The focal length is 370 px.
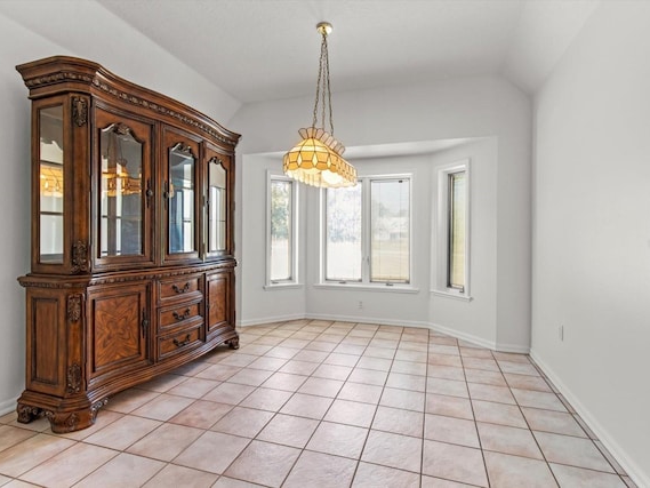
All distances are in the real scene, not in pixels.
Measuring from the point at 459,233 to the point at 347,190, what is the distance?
166 cm

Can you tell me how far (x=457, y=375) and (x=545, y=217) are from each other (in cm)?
166

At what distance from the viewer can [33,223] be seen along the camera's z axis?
94.2 inches

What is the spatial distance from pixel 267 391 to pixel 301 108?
136 inches

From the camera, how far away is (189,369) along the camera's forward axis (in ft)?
11.1

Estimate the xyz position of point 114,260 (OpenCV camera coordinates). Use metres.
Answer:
(-1.47, 0.11, 2.56)

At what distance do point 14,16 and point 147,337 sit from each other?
2.39m

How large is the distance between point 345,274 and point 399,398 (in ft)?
8.86

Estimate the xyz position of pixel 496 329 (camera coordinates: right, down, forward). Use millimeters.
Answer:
(1857, 929, 3960)

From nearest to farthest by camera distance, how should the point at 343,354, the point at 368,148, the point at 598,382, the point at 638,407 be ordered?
the point at 638,407
the point at 598,382
the point at 343,354
the point at 368,148

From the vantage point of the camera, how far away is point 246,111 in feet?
16.2

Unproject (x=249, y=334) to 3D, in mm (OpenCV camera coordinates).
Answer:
(-946, 1131, 4583)

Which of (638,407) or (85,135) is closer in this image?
(638,407)

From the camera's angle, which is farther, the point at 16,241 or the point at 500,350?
the point at 500,350

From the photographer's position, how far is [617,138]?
207 cm

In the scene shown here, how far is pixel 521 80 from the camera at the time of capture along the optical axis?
12.2 ft

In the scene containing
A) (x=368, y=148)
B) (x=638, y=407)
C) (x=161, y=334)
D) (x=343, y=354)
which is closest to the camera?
(x=638, y=407)

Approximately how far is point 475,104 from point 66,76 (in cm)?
373

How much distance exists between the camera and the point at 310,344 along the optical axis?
13.7 ft

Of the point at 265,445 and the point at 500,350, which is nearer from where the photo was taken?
the point at 265,445

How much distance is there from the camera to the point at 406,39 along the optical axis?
10.8 ft

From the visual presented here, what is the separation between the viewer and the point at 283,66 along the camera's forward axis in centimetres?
385

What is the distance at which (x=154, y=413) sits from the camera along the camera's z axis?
254 centimetres
